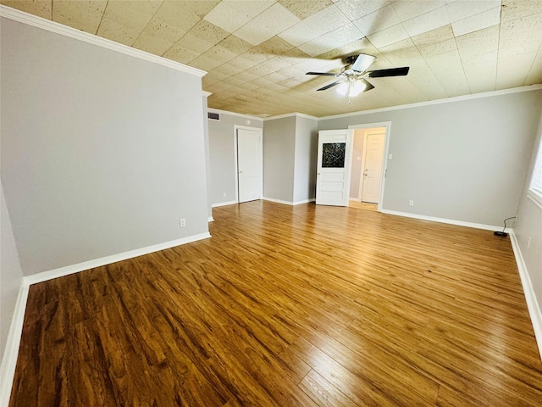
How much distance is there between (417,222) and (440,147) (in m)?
1.59

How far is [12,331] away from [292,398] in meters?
1.94

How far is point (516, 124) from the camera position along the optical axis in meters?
3.56

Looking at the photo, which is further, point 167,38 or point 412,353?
point 167,38

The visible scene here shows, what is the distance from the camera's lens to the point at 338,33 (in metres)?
2.06

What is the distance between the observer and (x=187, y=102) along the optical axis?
2980 mm

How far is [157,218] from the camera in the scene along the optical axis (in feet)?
9.66

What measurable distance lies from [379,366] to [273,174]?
5.45 m

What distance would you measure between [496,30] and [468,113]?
2568 mm

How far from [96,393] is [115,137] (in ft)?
7.82

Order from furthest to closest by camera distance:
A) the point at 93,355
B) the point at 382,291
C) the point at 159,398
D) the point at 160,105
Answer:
the point at 160,105
the point at 382,291
the point at 93,355
the point at 159,398

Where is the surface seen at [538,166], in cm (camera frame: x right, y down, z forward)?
(370, -51, 294)

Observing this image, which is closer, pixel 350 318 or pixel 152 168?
pixel 350 318

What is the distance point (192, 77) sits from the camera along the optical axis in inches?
117

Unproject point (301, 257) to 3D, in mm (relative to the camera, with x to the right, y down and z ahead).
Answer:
(413, 719, 2842)

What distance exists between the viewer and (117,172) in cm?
252

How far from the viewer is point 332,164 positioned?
19.1 ft

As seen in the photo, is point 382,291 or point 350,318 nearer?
point 350,318

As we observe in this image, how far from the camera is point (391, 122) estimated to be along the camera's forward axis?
4.89m

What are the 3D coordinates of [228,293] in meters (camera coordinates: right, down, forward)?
(-0.42, 0.88, 2.07)

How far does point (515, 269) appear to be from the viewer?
2.53m

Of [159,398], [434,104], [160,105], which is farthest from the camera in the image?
[434,104]

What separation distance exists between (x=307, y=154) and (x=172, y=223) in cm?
434
